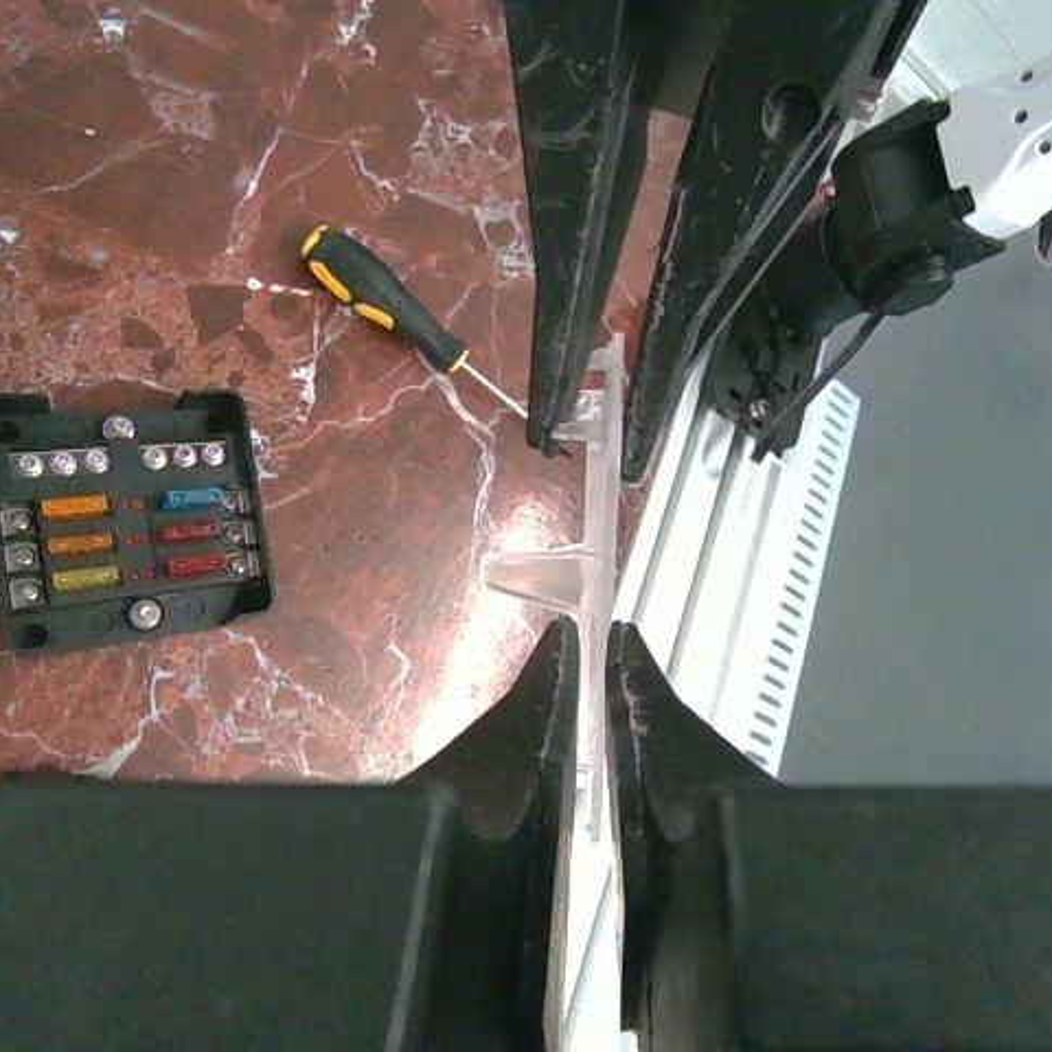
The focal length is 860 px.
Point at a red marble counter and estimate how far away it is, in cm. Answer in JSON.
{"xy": [156, 132], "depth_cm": 35.9}
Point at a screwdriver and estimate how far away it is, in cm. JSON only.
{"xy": [386, 296], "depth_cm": 37.6}
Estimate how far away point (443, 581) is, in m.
0.388
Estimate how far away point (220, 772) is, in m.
0.325
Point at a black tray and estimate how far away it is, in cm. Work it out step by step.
Pixel: (123, 516)
Opposite edges: (109, 413), (144, 636)
Span in pixels = √((144 − 109)² + (636 − 413)²) = 226 px
Actual span ≈ 8.3 cm
Distance from the camera = focal length × actual span / span in pixels = 860 × 8.3 / 226 = 31.6 cm
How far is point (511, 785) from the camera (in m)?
0.079
